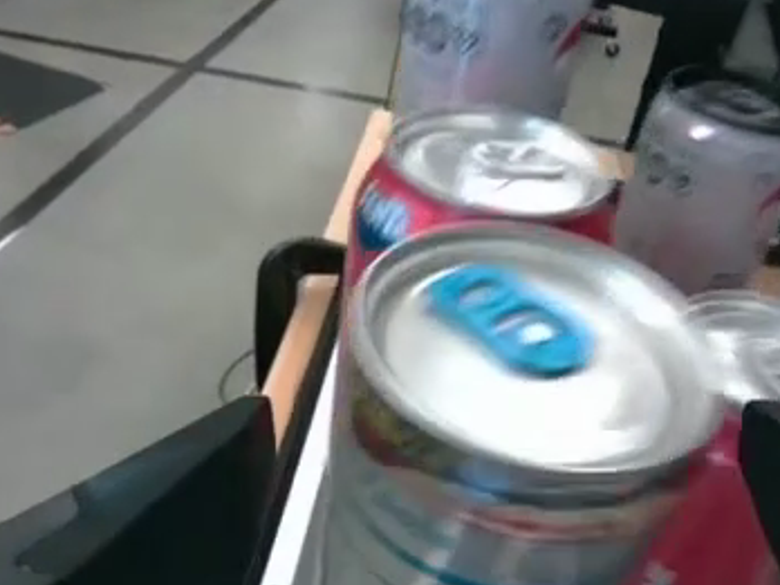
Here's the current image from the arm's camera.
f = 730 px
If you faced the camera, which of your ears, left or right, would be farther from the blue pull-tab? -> right
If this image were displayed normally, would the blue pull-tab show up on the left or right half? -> right
